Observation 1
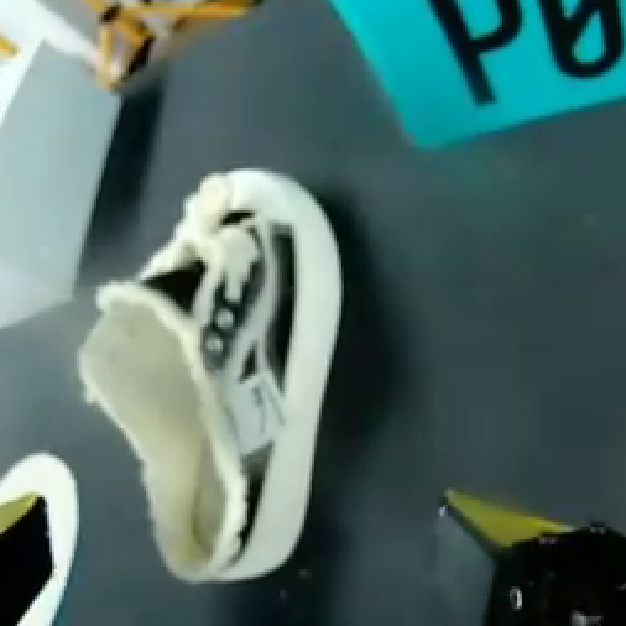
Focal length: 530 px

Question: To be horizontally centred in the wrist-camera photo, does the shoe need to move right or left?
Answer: right

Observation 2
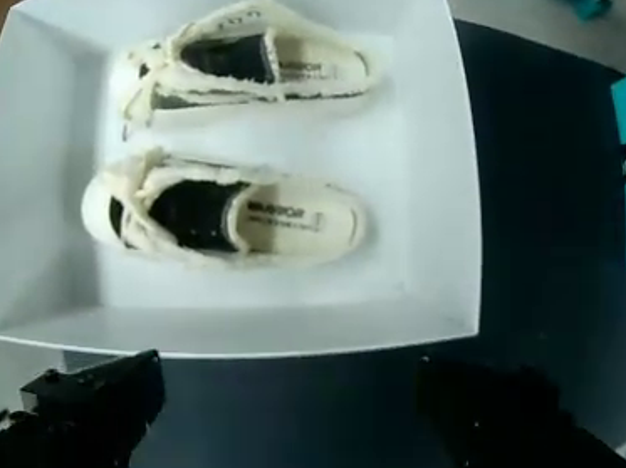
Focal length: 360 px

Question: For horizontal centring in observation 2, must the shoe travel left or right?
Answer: right

